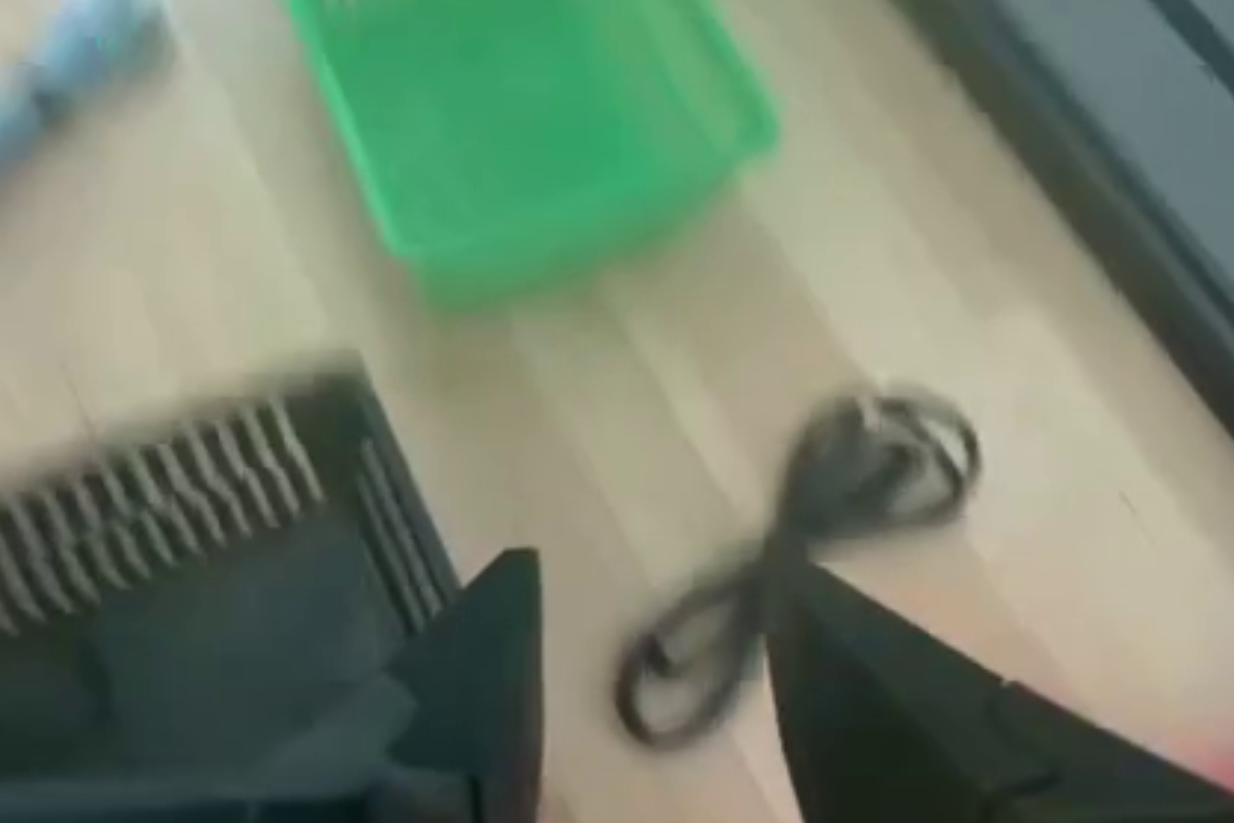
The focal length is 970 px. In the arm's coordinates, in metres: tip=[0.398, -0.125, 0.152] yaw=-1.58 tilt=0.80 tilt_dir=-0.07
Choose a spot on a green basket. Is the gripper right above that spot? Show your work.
Green basket: at (548, 102)
Where the gripper would land: (597, 781)
Gap right in the picture: about -0.018 m
Gap up in the picture: about 0.217 m
Picture right, in the arm's axes = (cos(yaw), sin(yaw)) = (cos(-1.58), sin(-1.58)) = (-0.009, -1.000)
Picture up, in the arm's axes = (-sin(yaw), cos(yaw)) = (1.000, -0.009)
Move = gap right * picture right + gap up * picture up = -0.018 * (-0.009, -1.000) + 0.217 * (1.000, -0.009) = (0.217, 0.016) m
Goal = tip + move = (0.398, -0.125) + (0.217, 0.016) = (0.615, -0.109) m
Length of the move = sqrt(0.217^2 + 0.016^2) = 0.218 m
Lined up (within 0.02 m)? 0.218 >= 0.02, so no
